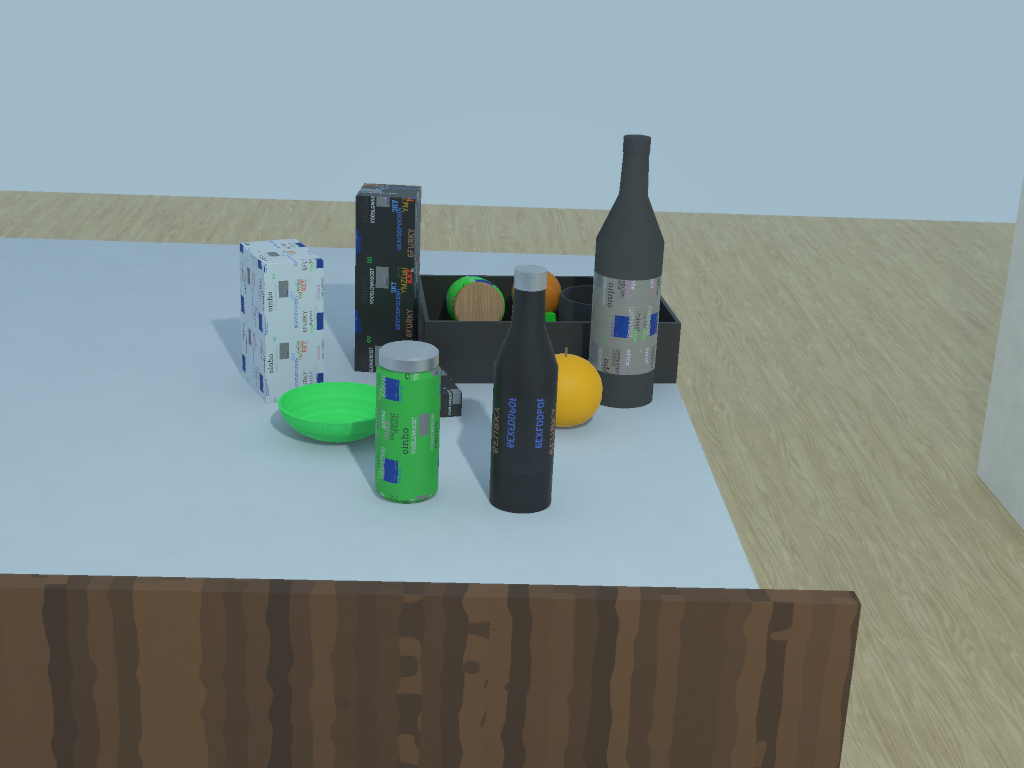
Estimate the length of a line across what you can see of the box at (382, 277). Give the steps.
Physical size ≈ 7.4 cm
Opposite edges: (355, 277), (419, 277)
Size in pixels = 419 - 355 = 64 px
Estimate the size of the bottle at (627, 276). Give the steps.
Physical size ≈ 30.6 cm
Opposite edges: (619, 407), (636, 134)
Size in pixels = √((636 - 619)² + (407 - 134)²) = 274 px
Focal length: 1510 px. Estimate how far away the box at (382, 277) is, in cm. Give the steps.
Depth = focal length · physical size / size in pixels = 1510 · 7.4 / 64 = 174.6 cm
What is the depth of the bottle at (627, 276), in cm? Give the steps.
Depth = focal length · physical size / size in pixels = 1510 · 30.6 / 274 = 168.6 cm
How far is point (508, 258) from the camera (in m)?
2.30
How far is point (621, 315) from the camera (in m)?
1.67
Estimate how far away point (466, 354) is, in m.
1.75
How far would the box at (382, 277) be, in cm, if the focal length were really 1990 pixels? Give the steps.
Depth = focal length · physical size / size in pixels = 1990 · 7.4 / 64 = 230.1 cm
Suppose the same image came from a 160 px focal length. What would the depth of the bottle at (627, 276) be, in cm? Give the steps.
Depth = focal length · physical size / size in pixels = 160 · 30.6 / 274 = 17.9 cm
